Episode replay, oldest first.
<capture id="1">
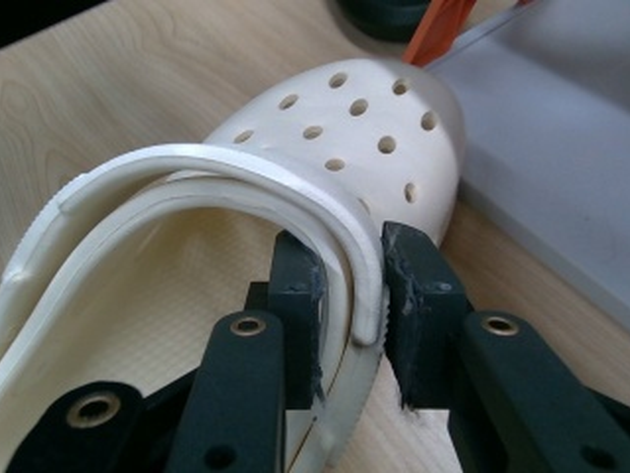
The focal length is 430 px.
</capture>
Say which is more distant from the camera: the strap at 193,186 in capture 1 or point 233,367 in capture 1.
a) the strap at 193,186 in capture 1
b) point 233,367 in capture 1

a)

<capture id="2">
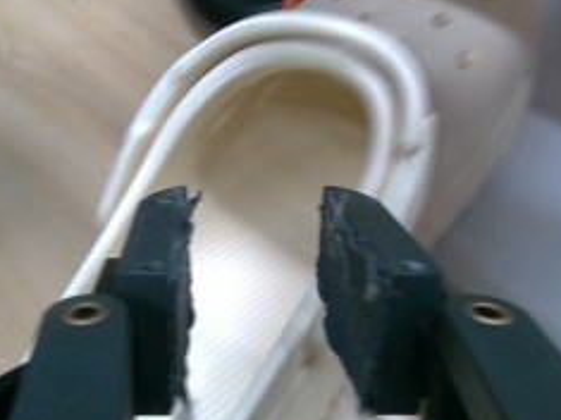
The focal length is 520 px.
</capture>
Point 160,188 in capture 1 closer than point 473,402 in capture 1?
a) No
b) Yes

a)

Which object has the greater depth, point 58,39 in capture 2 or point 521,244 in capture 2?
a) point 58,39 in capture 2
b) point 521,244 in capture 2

a)

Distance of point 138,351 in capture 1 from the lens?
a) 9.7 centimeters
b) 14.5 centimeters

b)

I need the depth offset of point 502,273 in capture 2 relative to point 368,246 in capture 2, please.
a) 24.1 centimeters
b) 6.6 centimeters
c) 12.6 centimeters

c)

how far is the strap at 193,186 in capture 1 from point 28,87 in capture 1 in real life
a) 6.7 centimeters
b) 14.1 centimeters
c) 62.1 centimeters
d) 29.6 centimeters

d)

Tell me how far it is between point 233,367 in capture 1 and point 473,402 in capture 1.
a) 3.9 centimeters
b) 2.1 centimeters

a)

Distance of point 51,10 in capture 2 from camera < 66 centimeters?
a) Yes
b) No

a)

